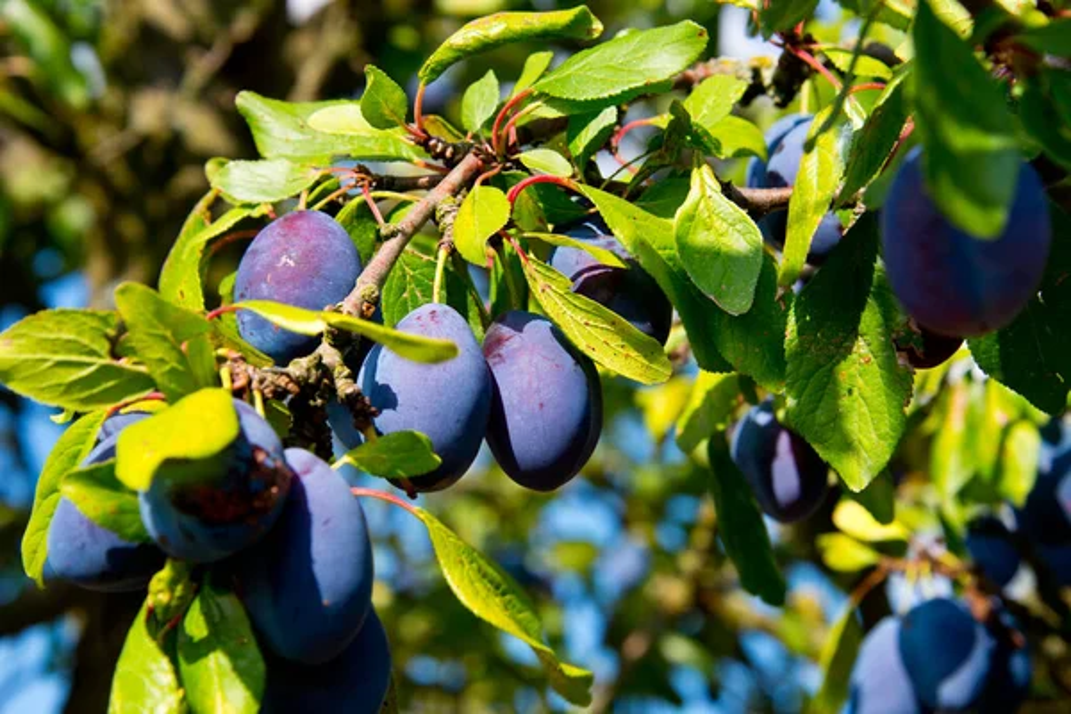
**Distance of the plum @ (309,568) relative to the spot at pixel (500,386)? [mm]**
71 mm

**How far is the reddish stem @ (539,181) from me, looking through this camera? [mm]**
430 mm

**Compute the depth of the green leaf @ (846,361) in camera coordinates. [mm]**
409 mm

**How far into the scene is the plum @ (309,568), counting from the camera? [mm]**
349 mm

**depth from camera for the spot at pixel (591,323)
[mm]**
399 mm

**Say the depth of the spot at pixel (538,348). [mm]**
402 mm

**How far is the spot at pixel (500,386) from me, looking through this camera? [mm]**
400 mm

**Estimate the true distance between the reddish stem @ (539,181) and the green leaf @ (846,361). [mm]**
84 mm

